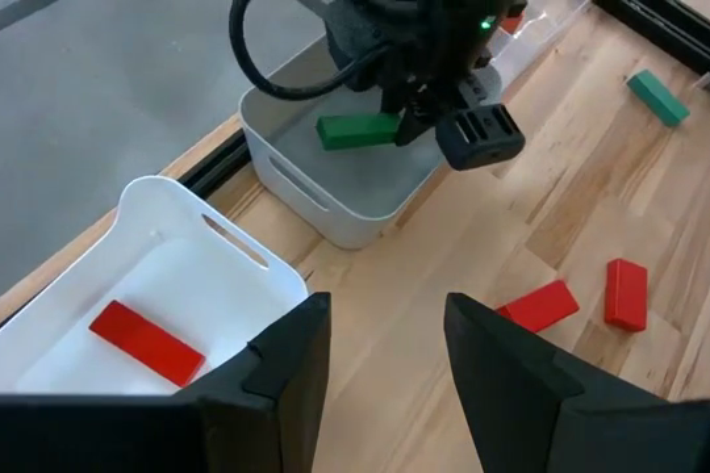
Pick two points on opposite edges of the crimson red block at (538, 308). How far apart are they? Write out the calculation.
Actual span: about 2.8 cm
Endpoints: (531, 293), (547, 327)
Apparent span = sqrt((547 - 531)^2 + (327 - 293)^2) = 38 px
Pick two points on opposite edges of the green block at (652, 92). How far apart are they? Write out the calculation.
Actual span: about 7.2 cm
Endpoints: (635, 76), (681, 121)
Apparent span = sqrt((681 - 635)^2 + (121 - 76)^2) = 64 px
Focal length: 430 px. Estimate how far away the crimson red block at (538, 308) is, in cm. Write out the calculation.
Depth = focal length * actual span / apparent span = 430 * 2.8 / 38 = 31.7 cm
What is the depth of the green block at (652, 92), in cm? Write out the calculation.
Depth = focal length * actual span / apparent span = 430 * 7.2 / 64 = 48.4 cm
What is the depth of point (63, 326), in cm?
28.6
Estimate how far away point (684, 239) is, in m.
0.43
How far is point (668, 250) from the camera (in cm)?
41.8
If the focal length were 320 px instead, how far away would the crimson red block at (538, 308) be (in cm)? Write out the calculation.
Depth = focal length * actual span / apparent span = 320 * 2.8 / 38 = 23.6 cm
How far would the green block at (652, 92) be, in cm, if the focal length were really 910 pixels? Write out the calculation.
Depth = focal length * actual span / apparent span = 910 * 7.2 / 64 = 102.4 cm
